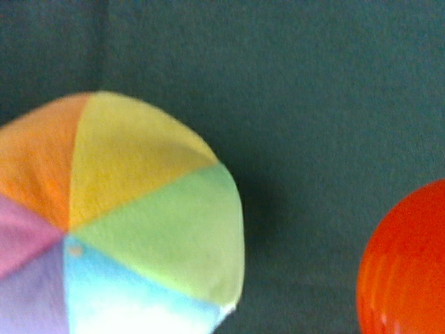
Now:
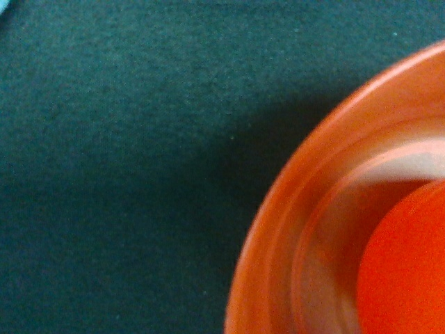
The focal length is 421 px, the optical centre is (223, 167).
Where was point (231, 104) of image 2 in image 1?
out of view
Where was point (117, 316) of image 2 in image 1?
out of view
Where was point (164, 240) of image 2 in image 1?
out of view
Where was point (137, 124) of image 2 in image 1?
out of view
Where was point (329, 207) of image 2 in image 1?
out of view
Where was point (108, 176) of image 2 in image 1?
out of view
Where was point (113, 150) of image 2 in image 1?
out of view
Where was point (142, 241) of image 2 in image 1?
out of view
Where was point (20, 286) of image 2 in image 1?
out of view
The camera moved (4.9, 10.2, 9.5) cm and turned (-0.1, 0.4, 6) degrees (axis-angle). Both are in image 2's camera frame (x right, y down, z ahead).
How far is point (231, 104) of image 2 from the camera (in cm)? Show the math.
Same point in image 1: out of view, so can't triangulate
Depth by eye ≈ 12.0 cm
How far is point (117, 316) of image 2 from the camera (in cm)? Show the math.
Same point in image 1: out of view, so can't triangulate
Depth by eye ≈ 12.1 cm
